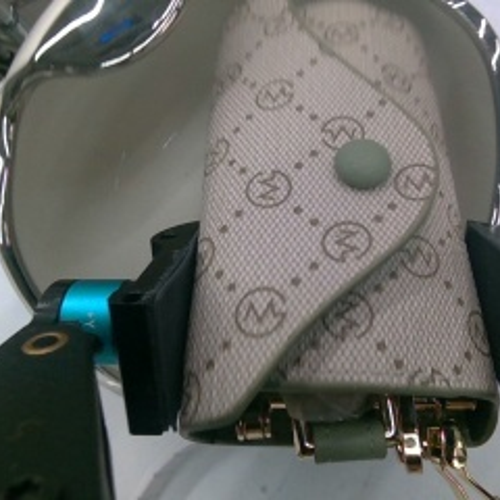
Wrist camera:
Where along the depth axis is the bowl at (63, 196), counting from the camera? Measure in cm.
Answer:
11.3 cm
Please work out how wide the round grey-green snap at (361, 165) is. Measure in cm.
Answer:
1.1 cm
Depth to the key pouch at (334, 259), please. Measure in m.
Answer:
0.085 m
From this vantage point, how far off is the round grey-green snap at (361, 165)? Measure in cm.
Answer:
9.1 cm
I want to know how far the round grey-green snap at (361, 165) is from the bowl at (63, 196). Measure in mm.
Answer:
75 mm
